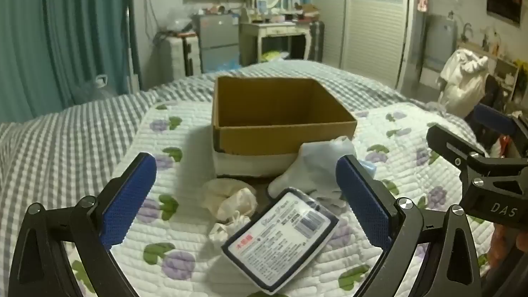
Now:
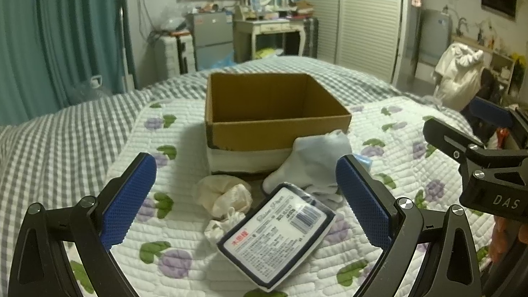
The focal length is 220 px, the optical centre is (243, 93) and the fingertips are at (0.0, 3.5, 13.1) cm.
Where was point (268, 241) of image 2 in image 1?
[272, 245]
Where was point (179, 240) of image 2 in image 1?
[183, 242]
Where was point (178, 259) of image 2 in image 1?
[182, 261]
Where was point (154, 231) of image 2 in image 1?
[158, 233]
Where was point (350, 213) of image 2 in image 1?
[353, 219]
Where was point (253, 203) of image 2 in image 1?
[258, 207]
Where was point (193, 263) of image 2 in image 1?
[196, 265]
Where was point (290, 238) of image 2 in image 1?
[294, 243]
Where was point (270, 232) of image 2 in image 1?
[275, 236]
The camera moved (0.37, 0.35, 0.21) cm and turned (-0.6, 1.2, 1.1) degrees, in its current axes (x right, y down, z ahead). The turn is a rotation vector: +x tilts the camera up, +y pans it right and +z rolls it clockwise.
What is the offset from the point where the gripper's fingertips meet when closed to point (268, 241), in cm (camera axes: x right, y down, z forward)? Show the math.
Same point in image 1: (272, 245)
Lens distortion: too large to triangulate
Depth: about 18.8 cm
Right of the camera: about 2.5 cm
Down from the camera: about 15.2 cm
From the fingertips = (right, down, depth) - fingertips = (2.5, 15.2, 18.8) - (0.0, 3.5, 13.1) = (2.5, 11.7, 5.7) cm
Is that point where the fingertips would close? no
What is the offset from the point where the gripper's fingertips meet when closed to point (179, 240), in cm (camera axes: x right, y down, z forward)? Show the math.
Same point in image 1: (183, 242)
Lens distortion: too large to triangulate
Depth: about 23.3 cm
Right of the camera: about -8.4 cm
Down from the camera: about 19.3 cm
From the fingertips = (right, down, depth) - fingertips = (-8.4, 19.3, 23.3) - (0.0, 3.5, 13.1) = (-8.4, 15.8, 10.2) cm
Is that point where the fingertips would close? no
